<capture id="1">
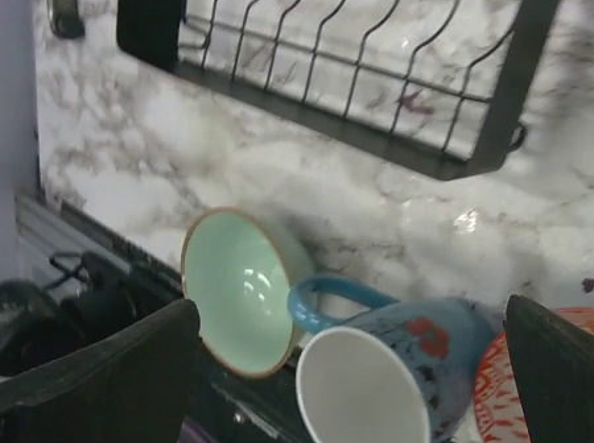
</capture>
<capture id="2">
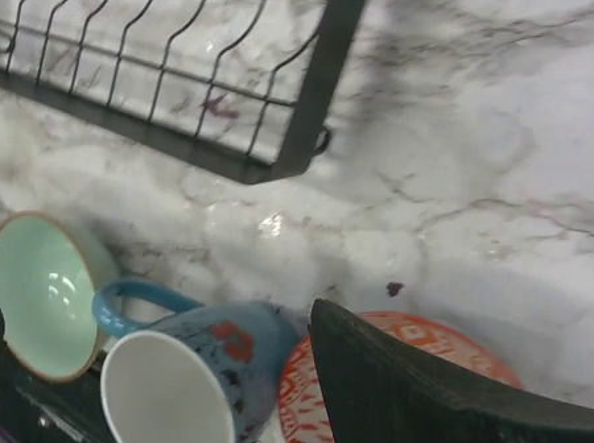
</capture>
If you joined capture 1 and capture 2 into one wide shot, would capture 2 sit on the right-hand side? yes
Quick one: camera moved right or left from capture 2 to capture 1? left
